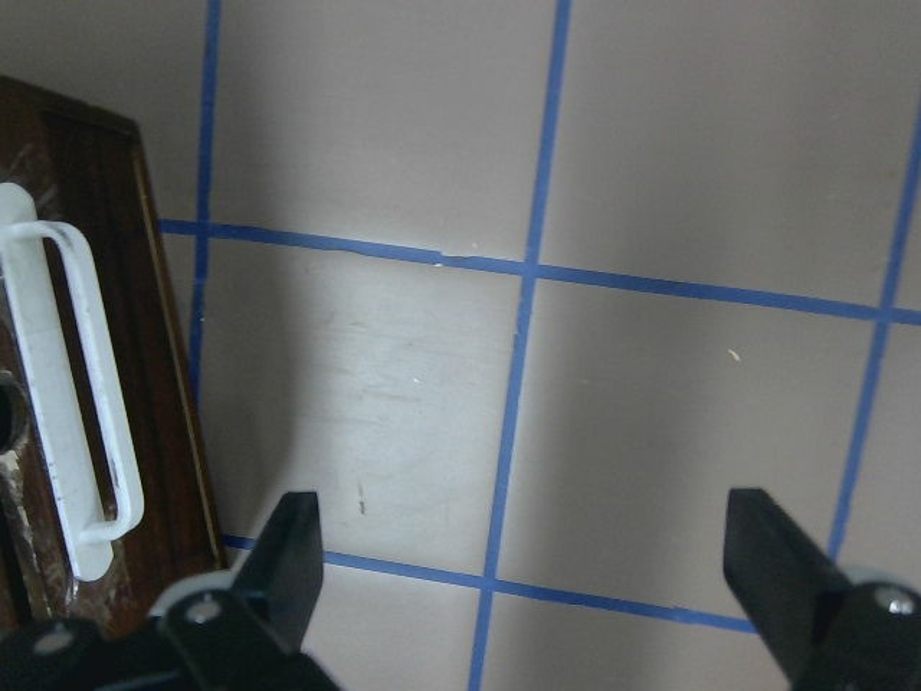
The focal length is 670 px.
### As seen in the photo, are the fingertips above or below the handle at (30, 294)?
below

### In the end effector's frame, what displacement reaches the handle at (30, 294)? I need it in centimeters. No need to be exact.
23 centimetres to the left / 3 centimetres up / 17 centimetres forward

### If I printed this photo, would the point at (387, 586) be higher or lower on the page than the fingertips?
lower

